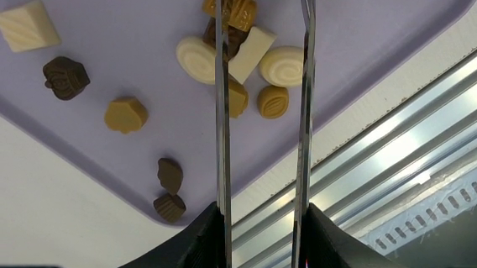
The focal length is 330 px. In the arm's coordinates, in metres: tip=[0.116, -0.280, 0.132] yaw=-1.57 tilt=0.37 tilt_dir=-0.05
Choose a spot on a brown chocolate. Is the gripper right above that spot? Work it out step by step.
Brown chocolate: at (65, 75)
Going straight down, the gripper lands at: (260, 119)
Error right in the picture ≈ -0.129 m
Error up in the picture ≈ 0.038 m
Picture right, in the arm's axes = (cos(yaw), sin(yaw)) = (cos(-1.57), sin(-1.57)) = (0.001, -1.000)
Picture up, in the arm's axes = (-sin(yaw), cos(yaw)) = (1.000, 0.001)
Move = error right × picture right + error up × picture up = -0.129 × (0.001, -1.000) + 0.038 × (1.000, 0.001) = (0.038, 0.129) m
Target = tip + move = (0.116, -0.280) + (0.038, 0.129) = (0.154, -0.151) m
Distance to move = √(0.038² + 0.129²) = 0.134 m
Lined up (within 0.02 m)? 0.134 ≥ 0.02, so no
